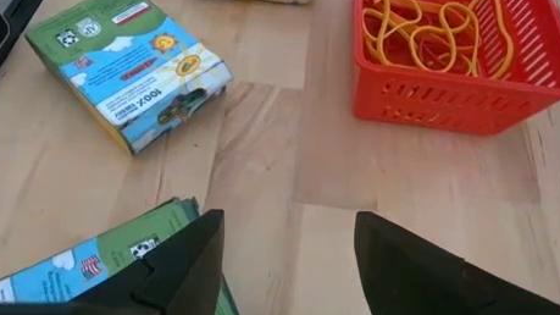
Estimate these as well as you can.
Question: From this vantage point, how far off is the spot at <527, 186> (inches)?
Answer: ~9.2 in

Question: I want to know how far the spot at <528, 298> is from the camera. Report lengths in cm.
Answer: ~6.4 cm

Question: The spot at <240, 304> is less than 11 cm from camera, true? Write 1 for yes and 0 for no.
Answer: 0

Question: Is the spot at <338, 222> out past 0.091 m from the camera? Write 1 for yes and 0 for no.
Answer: 1

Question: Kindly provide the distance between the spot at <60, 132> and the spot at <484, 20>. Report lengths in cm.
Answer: ~29.1 cm

